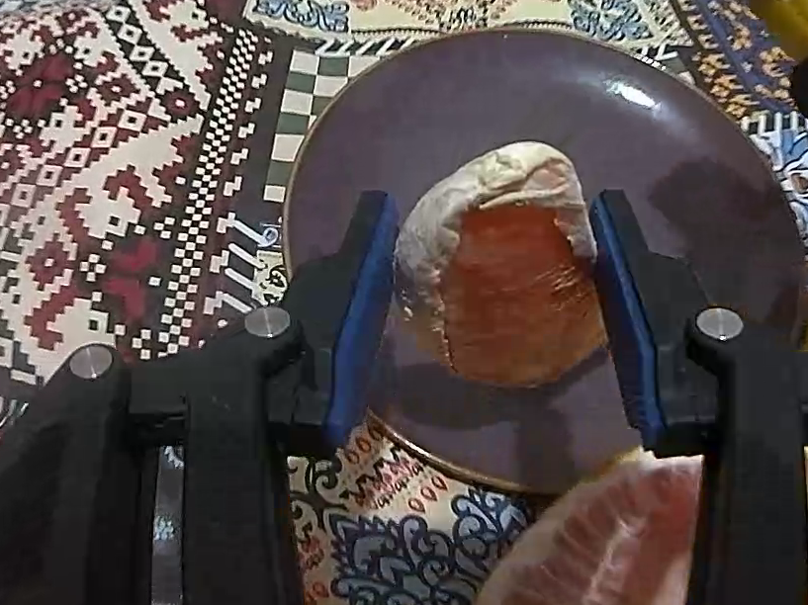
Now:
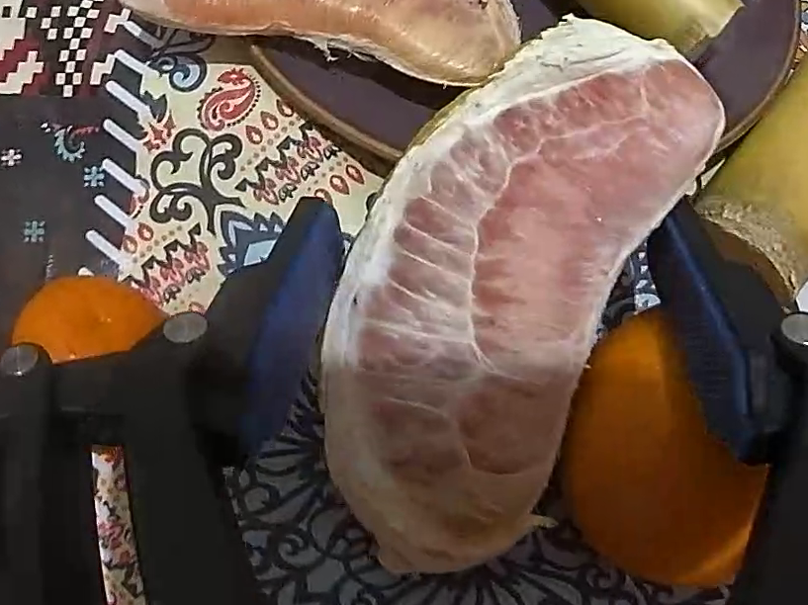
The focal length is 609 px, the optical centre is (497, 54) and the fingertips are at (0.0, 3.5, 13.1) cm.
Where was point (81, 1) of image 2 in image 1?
[169, 327]
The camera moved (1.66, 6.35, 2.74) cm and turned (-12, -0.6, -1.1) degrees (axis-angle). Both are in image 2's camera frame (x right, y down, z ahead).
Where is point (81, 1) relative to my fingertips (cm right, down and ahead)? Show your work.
In image 1: (169, 327)
Lens distortion: too large to triangulate
Estimated depth ≈ 14.4 cm
Right of the camera ≈ -11.9 cm
Down from the camera ≈ -1.5 cm
Offset = (right, down, depth) − fingertips = (-11.9, -1.5, 14.4) − (0.0, 3.5, 13.1) = (-11.9, -5.0, 1.3) cm
Is that point where the fingertips would close? no
